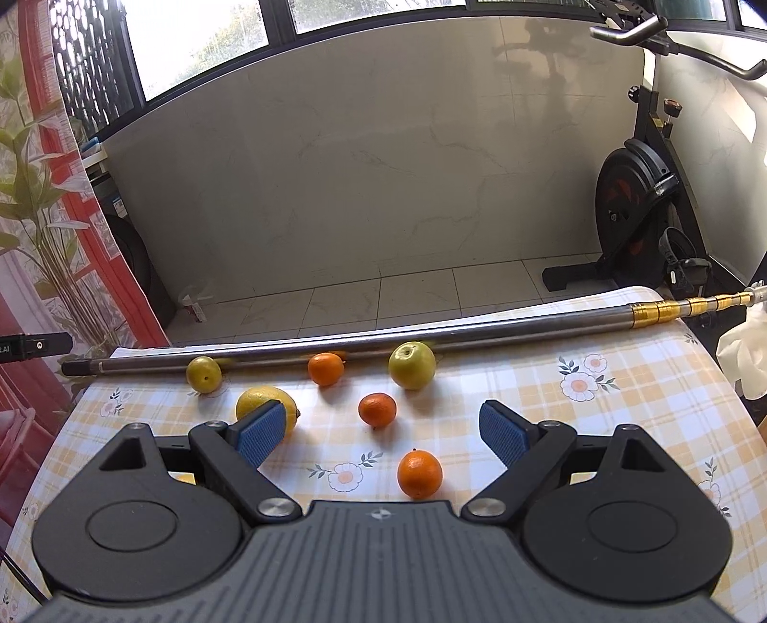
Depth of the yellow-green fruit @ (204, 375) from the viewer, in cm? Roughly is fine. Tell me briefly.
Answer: Looking through the camera, the yellow-green fruit @ (204, 375) is about 40 centimetres away.
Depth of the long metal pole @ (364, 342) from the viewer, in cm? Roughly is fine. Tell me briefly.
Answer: Looking through the camera, the long metal pole @ (364, 342) is about 40 centimetres away.
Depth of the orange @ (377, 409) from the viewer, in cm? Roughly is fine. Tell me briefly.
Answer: Looking through the camera, the orange @ (377, 409) is about 32 centimetres away.
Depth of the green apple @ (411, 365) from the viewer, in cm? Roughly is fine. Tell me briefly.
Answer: Looking through the camera, the green apple @ (411, 365) is about 34 centimetres away.
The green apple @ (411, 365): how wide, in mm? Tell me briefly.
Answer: In reality, the green apple @ (411, 365) is 48 millimetres wide.
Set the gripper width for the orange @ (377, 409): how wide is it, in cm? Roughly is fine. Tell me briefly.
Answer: In reality, the orange @ (377, 409) is 3 centimetres wide.
